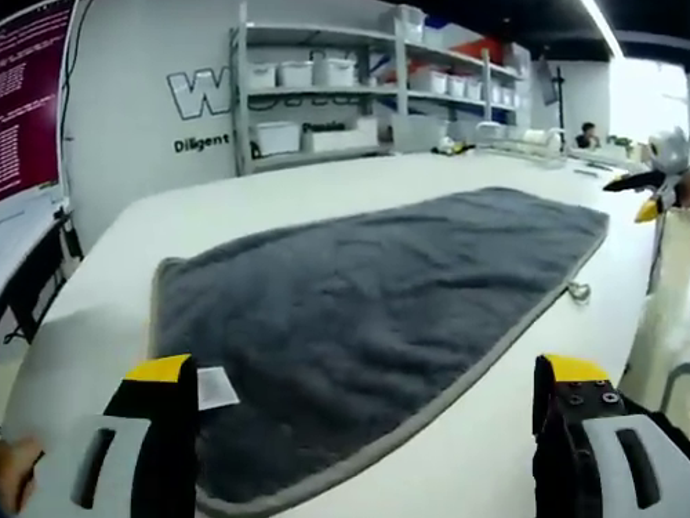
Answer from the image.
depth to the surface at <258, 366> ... 0.189 metres
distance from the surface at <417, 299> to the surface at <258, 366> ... 0.145 metres
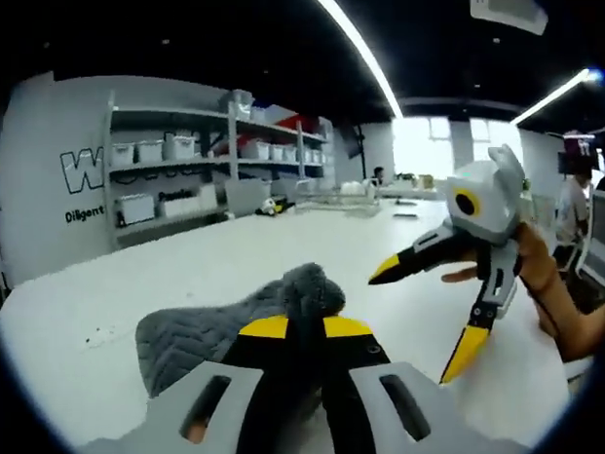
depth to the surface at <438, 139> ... 4.465 metres
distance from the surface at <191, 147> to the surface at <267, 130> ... 1.488 metres
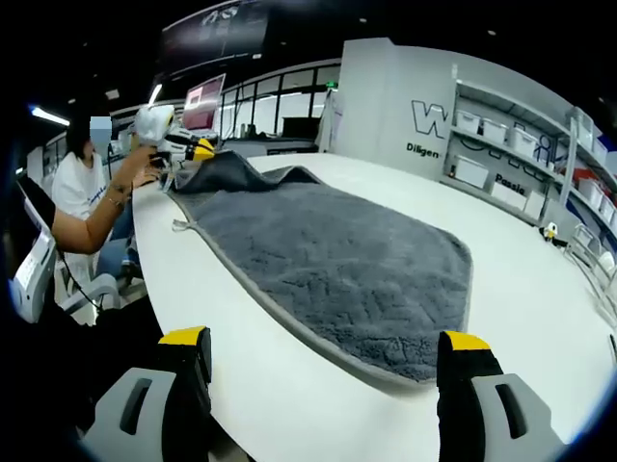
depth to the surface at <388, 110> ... 2.281 metres
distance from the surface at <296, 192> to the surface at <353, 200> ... 0.124 metres
